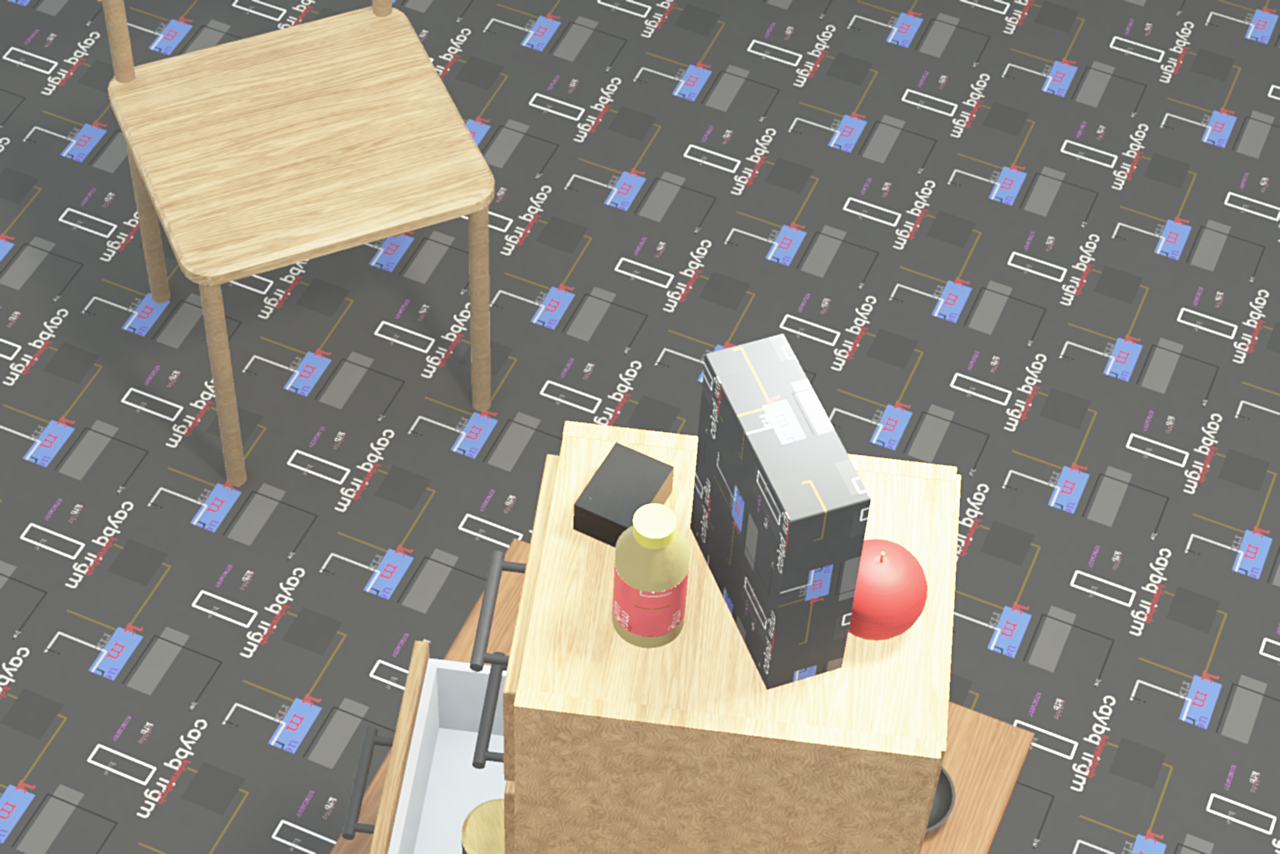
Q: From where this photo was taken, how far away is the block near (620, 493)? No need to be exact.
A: 1.9 m
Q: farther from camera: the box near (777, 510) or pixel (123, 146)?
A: pixel (123, 146)
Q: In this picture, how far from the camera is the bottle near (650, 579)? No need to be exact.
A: 1.8 m
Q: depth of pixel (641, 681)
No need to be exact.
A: 1.9 m
